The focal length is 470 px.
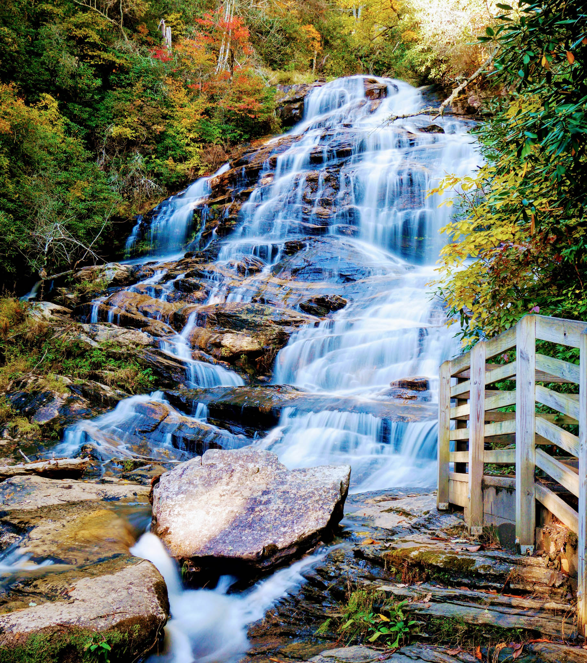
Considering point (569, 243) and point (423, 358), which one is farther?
point (423, 358)

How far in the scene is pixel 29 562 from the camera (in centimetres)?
416

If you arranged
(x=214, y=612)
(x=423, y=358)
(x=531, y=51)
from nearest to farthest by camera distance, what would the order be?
(x=531, y=51) < (x=214, y=612) < (x=423, y=358)

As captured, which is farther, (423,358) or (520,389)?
(423,358)

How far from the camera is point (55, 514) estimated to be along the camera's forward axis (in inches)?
198

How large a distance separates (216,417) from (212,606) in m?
5.93

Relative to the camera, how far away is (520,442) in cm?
351

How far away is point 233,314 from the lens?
13805mm

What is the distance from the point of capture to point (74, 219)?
17797 millimetres

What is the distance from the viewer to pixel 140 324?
45.6ft

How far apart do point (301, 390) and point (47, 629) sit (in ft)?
28.8

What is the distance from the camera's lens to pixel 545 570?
3301 millimetres

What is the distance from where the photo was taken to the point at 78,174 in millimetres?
19453

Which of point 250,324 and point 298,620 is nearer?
point 298,620

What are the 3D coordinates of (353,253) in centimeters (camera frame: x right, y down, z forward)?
(220, -286, 1738)

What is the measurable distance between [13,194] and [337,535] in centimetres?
1548

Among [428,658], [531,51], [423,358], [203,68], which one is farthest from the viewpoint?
[203,68]

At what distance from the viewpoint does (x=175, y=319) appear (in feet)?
47.5

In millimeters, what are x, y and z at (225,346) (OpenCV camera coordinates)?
(-1846, 411, 12906)

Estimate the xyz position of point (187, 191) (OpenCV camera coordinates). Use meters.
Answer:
(-5.07, -6.71, 22.72)

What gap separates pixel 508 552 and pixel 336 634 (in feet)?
4.91

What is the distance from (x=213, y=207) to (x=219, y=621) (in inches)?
740

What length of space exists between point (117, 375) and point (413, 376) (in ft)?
23.3
